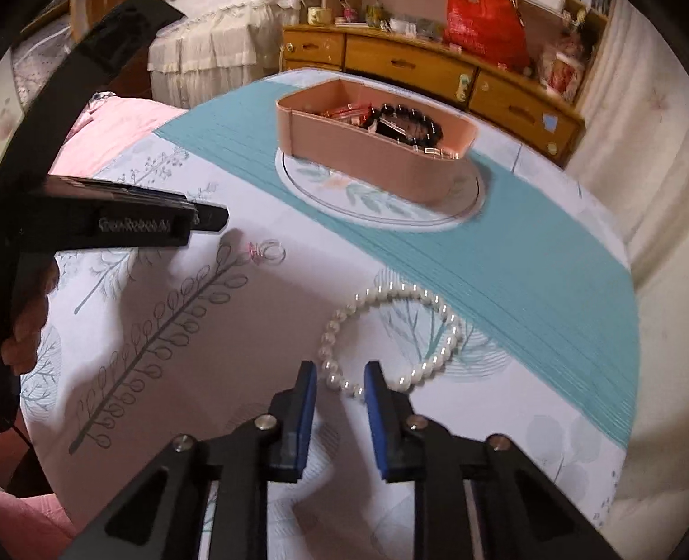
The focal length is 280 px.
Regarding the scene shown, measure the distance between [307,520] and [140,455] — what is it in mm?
96

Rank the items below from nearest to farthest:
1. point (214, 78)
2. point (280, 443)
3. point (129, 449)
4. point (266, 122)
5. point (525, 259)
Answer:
1. point (280, 443)
2. point (129, 449)
3. point (525, 259)
4. point (266, 122)
5. point (214, 78)

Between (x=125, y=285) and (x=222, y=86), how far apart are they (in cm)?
152.4

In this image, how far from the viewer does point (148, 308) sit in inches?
5.77

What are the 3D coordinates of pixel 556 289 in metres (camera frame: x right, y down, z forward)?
(0.176, 0.005, 0.180)

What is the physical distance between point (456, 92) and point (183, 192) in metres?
0.866

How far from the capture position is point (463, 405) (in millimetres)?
129

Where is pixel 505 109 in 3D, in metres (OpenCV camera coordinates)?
(0.489, -0.528, 0.621)

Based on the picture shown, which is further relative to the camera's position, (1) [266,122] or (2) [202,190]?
(1) [266,122]

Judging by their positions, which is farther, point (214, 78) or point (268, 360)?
point (214, 78)

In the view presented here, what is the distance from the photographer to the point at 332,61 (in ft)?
2.782

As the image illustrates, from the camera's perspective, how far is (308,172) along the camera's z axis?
22.9cm

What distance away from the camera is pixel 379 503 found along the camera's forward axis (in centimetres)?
9.9

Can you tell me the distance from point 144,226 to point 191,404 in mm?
92

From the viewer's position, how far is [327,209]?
20.3cm

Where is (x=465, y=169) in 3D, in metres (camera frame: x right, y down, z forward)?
(0.129, -0.119, 0.258)

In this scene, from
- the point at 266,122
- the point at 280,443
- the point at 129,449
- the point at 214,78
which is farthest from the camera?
the point at 214,78

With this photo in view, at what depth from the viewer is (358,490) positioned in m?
0.103

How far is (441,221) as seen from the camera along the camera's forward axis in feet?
0.676

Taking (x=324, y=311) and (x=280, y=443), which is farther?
(x=324, y=311)

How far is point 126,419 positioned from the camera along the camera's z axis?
10.6cm

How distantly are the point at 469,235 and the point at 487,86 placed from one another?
766mm

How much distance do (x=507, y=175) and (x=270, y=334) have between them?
0.304 meters
